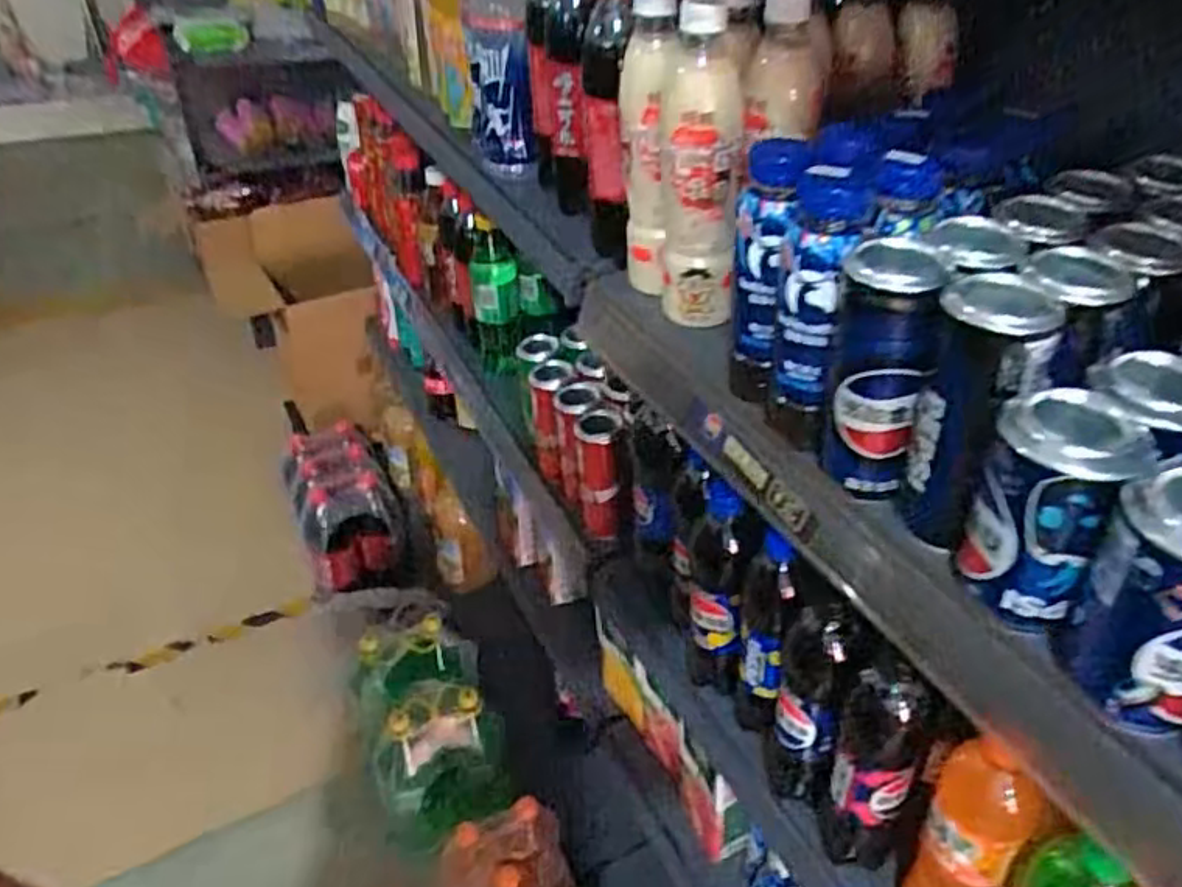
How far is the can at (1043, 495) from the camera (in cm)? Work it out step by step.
Endpoints: (1105, 396), (983, 602)
True size ≈ 11.4 cm
Size in the image = √((1105 - 983)² + (602 - 396)²) = 239 px
Focal length ≈ 870 px
Distance from the camera = focal length × true size / size in the image = 870 × 11.4 / 239 = 41.5 cm
